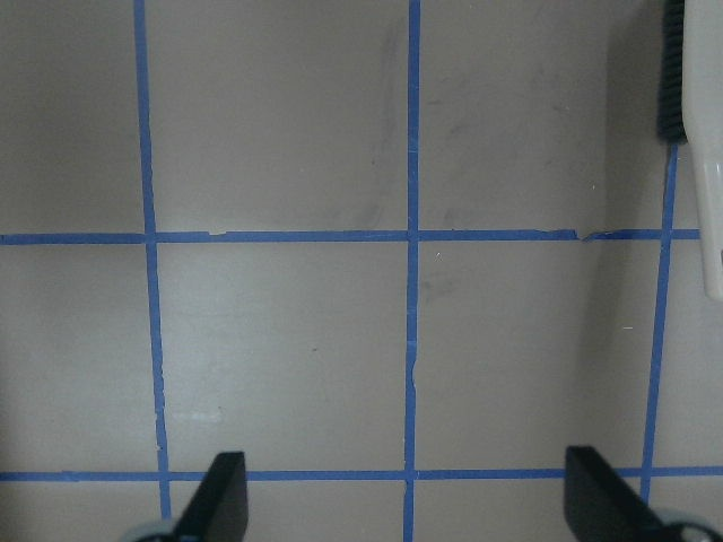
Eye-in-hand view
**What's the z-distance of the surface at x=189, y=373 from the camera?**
0.503m

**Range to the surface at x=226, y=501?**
0.124m

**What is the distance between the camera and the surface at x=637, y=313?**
0.500m

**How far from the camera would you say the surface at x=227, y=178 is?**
0.477m

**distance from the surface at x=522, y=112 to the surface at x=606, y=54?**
0.089m

